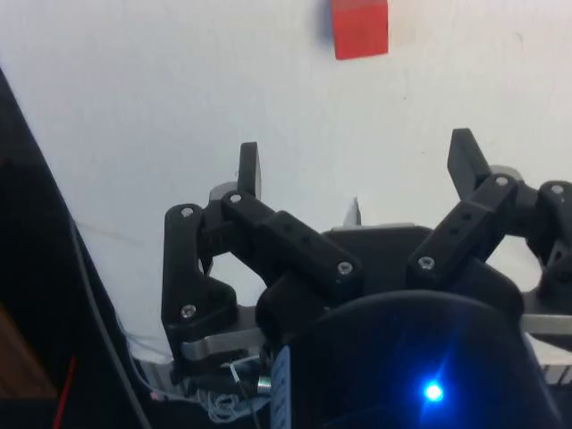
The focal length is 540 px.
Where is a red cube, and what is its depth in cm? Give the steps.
Position in the image: (360, 29)
Endpoints: (332, 29), (388, 29)
Apparent size = 388 - 332 = 56 px
Real size ~ 4.9 cm
Distance from the camera = focal length * real size / apparent size = 540 * 4.9 / 56 = 47.2 cm
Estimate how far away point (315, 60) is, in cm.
56.4
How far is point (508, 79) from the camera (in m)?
0.584
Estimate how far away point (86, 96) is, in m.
0.591
